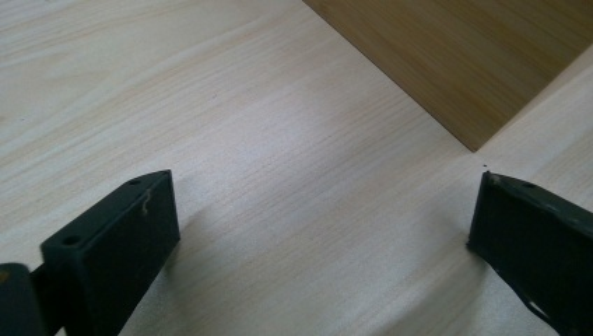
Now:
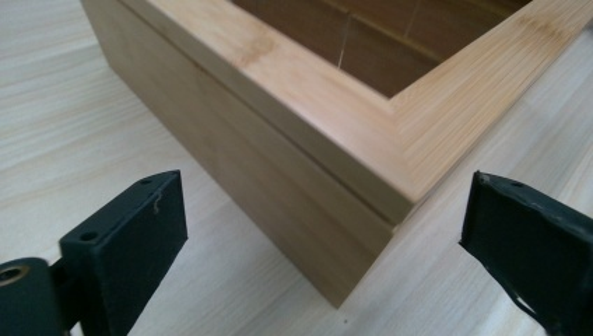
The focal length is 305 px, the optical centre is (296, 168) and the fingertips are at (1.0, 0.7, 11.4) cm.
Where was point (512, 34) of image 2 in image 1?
out of view
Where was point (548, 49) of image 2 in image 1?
out of view
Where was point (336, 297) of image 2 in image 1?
[474, 137]
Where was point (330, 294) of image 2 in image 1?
[467, 135]
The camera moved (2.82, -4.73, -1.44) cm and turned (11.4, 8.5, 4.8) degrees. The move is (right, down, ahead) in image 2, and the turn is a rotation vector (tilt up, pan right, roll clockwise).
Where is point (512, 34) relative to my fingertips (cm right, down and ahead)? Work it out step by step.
Match in image 1: out of view, so can't triangulate
Depth by eye ≈ 11.6 cm
Right of the camera = (x - centre x) * depth / focal length = (512 - 296) * 11.6 / 305 = 8.2 cm
Down from the camera = (y - centre y) * depth / focal length = (34 - 168) * 11.6 / 305 = -5.1 cm
Offset = (right, down, depth) - fingertips = (8.2, -5.1, 11.6) - (1.0, 0.7, 11.4) = (7.2, -5.8, 0.2) cm
Would the fingertips close on that exact spot? no
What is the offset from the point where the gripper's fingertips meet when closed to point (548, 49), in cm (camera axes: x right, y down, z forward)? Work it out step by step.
Match in image 1: out of view, so can't triangulate
Depth by eye ≈ 11.0 cm
Right of the camera = (x - centre x) * depth / focal length = (548 - 296) * 11.0 / 305 = 9.1 cm
Down from the camera = (y - centre y) * depth / focal length = (49 - 168) * 11.0 / 305 = -4.3 cm
Offset = (right, down, depth) - fingertips = (9.1, -4.3, 11.0) - (1.0, 0.7, 11.4) = (8.1, -5.0, -0.4) cm
Would the fingertips close on that exact spot? no
